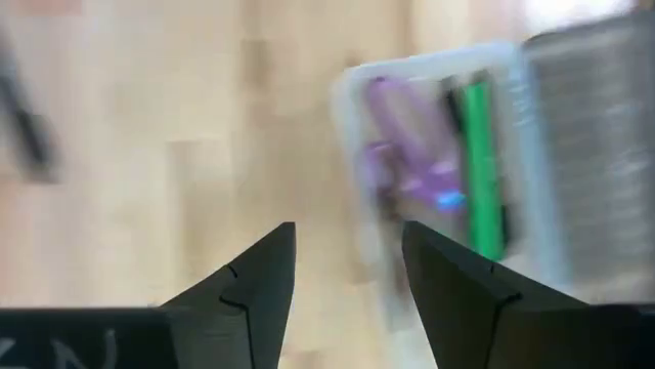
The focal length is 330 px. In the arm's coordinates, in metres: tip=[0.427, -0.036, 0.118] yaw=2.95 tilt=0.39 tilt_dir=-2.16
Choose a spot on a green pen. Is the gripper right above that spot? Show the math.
Green pen: pixel (483, 179)
Where the gripper would land: (313, 209)
Offset right in the image ≈ 0.124 m
Offset up in the image ≈ 0.021 m
Image right, in the arm's axes = (cos(yaw), sin(yaw)) = (cos(2.95), sin(2.95)) = (-0.982, 0.190)
Image up, in the arm's axes = (-sin(yaw), cos(yaw)) = (-0.190, -0.982)
Move = offset right × image right + offset up × image up = 0.124 × (-0.982, 0.190) + 0.021 × (-0.190, -0.982) = (-0.126, 0.003) m
Target = tip + move = (0.427, -0.036) + (-0.126, 0.003) = (0.301, -0.033) m
Distance to move = √((-0.126)² + 0.003²) = 0.126 m
Lined up (within 0.02 m)? 0.126 ≥ 0.02, so no
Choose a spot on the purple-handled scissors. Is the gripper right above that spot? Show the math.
Purple-handled scissors: pixel (426, 179)
Where the gripper would land: (313, 209)
Offset right in the image ≈ 0.077 m
Offset up in the image ≈ 0.021 m
Image right, in the arm's axes = (cos(yaw), sin(yaw)) = (cos(2.95), sin(2.95)) = (-0.982, 0.190)
Image up, in the arm's axes = (-sin(yaw), cos(yaw)) = (-0.190, -0.982)
Move = offset right × image right + offset up × image up = 0.077 × (-0.982, 0.190) + 0.021 × (-0.190, -0.982) = (-0.080, -0.006) m
Target = tip + move = (0.427, -0.036) + (-0.080, -0.006) = (0.347, -0.042) m
Distance to move = √((-0.080)² + (-0.006)²) = 0.080 m
Lined up (within 0.02 m)? 0.080 ≥ 0.02, so no
